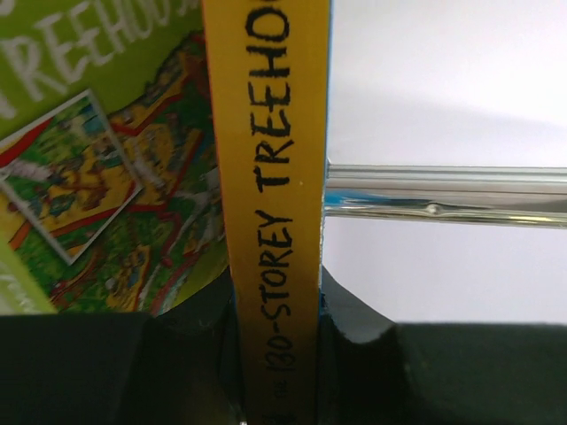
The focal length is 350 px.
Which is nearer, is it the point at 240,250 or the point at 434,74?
the point at 240,250

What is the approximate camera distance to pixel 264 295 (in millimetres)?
85

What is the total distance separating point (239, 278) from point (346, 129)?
647 millimetres

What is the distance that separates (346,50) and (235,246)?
43.2 cm

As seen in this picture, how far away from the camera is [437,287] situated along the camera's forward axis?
79.7cm

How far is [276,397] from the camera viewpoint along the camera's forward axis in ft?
0.330

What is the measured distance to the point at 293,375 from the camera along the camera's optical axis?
0.096 m

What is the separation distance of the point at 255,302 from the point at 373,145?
71.0 cm

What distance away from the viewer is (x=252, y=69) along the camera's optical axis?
6.3 cm

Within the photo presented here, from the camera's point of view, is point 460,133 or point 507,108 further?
point 460,133

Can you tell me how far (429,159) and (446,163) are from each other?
46 millimetres

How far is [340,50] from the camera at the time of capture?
443mm

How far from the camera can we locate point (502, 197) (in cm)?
18.9

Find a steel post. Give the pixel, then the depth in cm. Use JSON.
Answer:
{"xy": [443, 190], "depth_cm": 19.8}

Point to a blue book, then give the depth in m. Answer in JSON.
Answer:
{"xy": [270, 178], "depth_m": 0.072}

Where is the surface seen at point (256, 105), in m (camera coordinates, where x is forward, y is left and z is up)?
(0.066, 0.005, 0.021)

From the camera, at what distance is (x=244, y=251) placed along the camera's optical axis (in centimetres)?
8.0

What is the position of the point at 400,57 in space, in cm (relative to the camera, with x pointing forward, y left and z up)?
(43.9, -14.9, 20.2)

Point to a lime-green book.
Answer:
(89,178)

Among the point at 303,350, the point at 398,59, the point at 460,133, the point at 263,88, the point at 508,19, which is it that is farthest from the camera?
the point at 460,133
